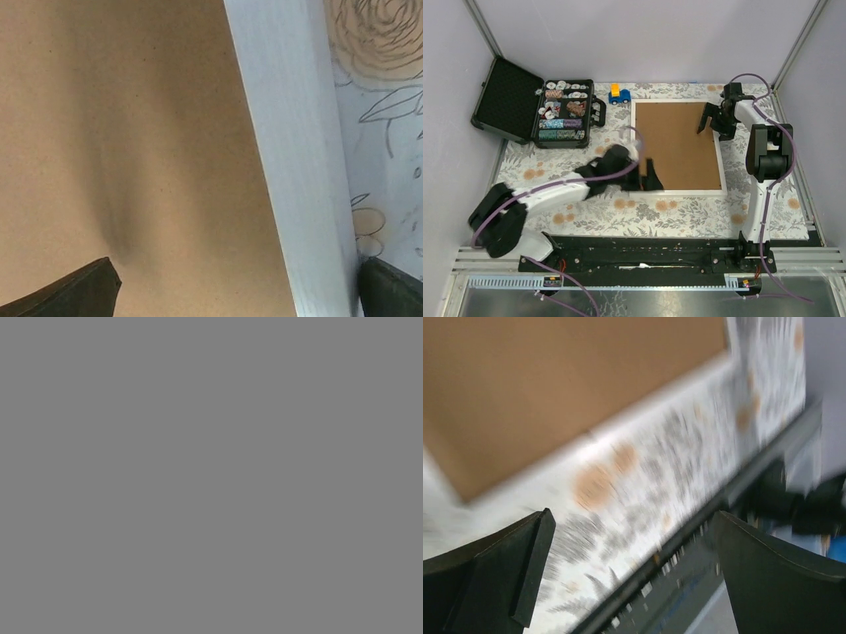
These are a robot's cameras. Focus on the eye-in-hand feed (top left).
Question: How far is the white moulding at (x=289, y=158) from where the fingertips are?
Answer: 0.045 m

